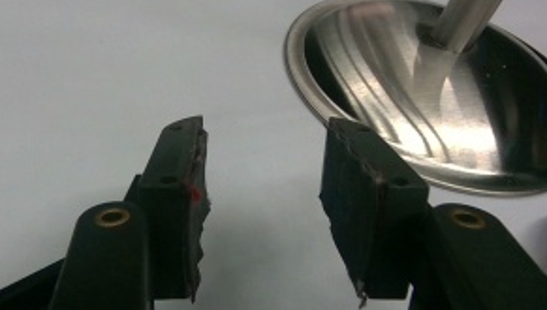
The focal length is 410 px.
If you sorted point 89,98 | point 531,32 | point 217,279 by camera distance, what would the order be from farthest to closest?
point 531,32, point 89,98, point 217,279

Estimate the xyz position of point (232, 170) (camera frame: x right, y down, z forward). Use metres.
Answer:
(-0.016, 0.006, 0.153)

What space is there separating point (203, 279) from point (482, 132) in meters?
0.133

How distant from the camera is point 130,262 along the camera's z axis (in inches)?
2.31

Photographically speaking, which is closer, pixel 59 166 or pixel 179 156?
pixel 179 156

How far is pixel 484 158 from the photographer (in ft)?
0.571

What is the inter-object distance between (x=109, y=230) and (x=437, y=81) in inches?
6.90

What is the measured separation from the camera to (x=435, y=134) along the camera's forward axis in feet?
0.584

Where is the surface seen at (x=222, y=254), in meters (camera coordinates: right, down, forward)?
(-0.016, 0.032, 0.130)

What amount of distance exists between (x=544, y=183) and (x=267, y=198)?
110mm

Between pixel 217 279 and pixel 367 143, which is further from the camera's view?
pixel 217 279

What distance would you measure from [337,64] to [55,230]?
14.3cm

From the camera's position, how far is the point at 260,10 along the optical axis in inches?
9.01

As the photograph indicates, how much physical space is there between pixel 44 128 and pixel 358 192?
0.407ft

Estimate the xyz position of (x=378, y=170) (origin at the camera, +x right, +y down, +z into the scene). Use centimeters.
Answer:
(2.0, 0.3, 8.2)

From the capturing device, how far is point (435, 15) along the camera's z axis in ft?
0.777

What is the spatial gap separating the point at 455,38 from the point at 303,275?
129 millimetres

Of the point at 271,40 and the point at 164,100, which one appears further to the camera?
the point at 271,40

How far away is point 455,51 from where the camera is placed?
19.5cm

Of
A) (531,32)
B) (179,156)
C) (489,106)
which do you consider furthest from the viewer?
(531,32)

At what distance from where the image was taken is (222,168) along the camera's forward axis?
15.2 cm

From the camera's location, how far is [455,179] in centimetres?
16.5

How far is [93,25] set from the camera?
19.5 centimetres
